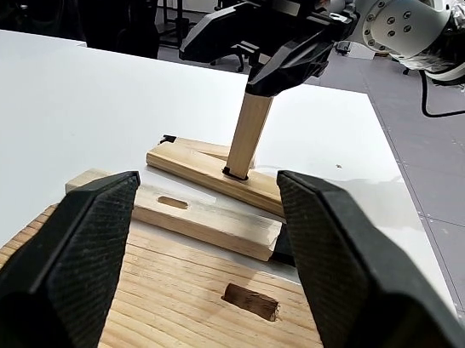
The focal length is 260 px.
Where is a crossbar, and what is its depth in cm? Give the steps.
Location: (248, 135)
Edge pixels: (234, 132), (259, 139)
Size in pixels = √((259 − 234)² + (139 − 132)²) = 26 px
True size ≈ 2.6 cm
Distance = focal length × true size / size in pixels = 260 × 2.6 / 26 = 26.0 cm
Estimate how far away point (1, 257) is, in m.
0.189
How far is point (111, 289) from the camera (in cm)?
7.7
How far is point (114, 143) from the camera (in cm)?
36.6
